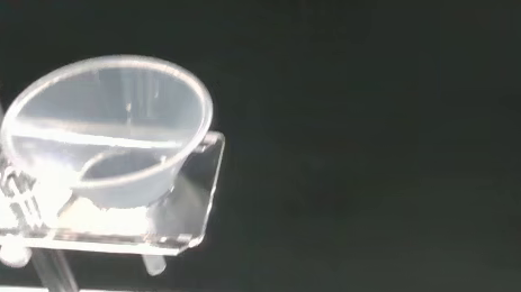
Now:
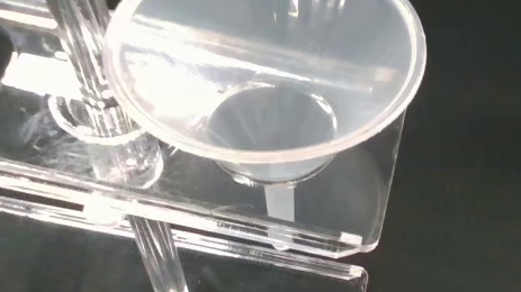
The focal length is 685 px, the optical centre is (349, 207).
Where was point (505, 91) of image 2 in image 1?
[347, 150]
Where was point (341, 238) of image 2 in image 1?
[178, 237]
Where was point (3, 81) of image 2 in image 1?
out of view
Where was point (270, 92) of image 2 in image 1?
[124, 158]
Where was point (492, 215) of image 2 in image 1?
[342, 244]
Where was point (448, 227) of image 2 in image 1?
[308, 258]
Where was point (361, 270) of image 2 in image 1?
out of view
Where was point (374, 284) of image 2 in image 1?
out of view
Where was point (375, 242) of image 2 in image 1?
[201, 237]
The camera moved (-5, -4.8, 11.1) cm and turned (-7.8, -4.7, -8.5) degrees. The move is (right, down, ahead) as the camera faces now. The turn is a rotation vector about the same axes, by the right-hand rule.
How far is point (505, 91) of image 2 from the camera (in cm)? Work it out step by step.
Same point in image 1: (347, 150)
Lens distortion: small
Corrected for the turn = (347, 150) rotated by (7.8, 4.7, 8.5) degrees = (419, 59)
Shift in x = 419 - 505 = -86 px
Pixels from centre = 419 - 349 = 70 px
Depth = (focal length × move right - pixels from centre × move ahead) / shift = (685 × (-5) - 70 × 11.1) / (-86) = (-3425 - 777) / (-86) = -4202 / (-86) = 48.9 cm
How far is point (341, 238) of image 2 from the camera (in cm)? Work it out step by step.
Same point in image 1: (178, 237)
Lens distortion: small
Corrected for the turn = (178, 237) rotated by (7.8, 4.7, 8.5) degrees = (240, 123)
Shift in y = 123 - 238 = -115 px
Pixels from centre = 123 - 207 = -84 px
Depth = (focal length × move down - pixels from centre × move ahead) / shift = (685 × (-4.8) - (-84) × 11.1) / (-115) = (-3288 - (-932.4)) / (-115) = -2355.6 / (-115) = 20.5 cm
